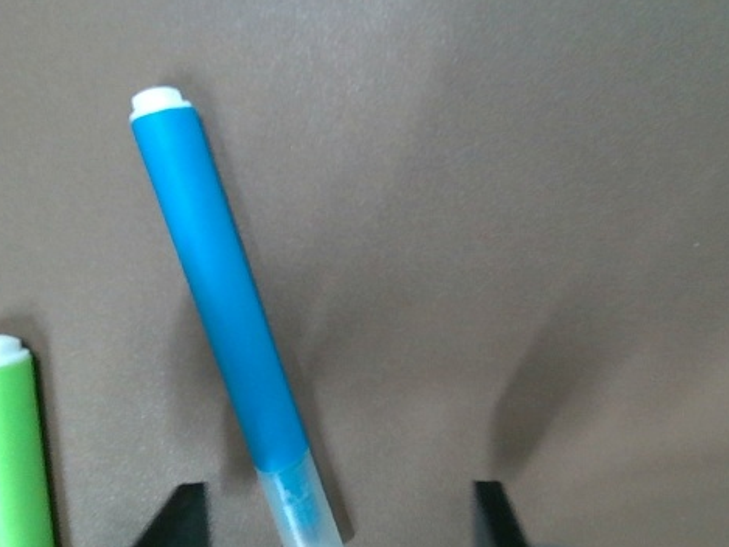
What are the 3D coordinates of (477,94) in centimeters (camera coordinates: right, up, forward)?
(2.9, 4.5, 15.2)

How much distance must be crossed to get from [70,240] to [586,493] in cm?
15.6

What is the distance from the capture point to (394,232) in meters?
0.16

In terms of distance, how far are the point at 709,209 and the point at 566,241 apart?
39mm

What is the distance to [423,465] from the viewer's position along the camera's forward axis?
6.54 inches

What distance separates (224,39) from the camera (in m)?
0.15

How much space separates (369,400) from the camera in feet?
0.54

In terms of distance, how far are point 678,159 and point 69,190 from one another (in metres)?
0.16

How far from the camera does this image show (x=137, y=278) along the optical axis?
158mm

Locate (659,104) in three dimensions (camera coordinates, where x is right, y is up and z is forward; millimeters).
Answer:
(76, 43, 152)

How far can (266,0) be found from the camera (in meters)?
0.15

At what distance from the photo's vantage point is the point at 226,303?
0.15 metres

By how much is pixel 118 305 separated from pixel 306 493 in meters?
0.07

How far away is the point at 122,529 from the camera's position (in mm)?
168

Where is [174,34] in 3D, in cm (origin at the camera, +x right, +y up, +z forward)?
(-4.7, 5.9, 15.0)

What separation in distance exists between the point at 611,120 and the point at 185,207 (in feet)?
0.36

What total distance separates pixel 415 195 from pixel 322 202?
0.02 meters

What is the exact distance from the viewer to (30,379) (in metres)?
0.15
